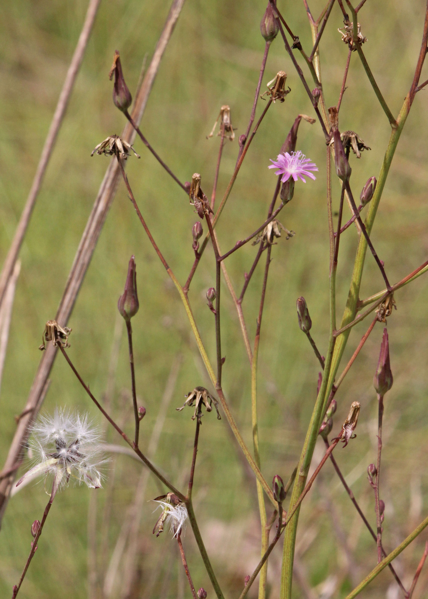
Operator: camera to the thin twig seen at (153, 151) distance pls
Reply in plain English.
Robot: 222 mm or so.
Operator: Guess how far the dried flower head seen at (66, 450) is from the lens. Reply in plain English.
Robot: Roughly 232 mm.
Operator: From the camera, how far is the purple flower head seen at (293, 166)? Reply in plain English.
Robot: 226 mm.
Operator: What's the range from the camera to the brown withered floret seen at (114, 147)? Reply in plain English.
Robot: It's 236 mm away.
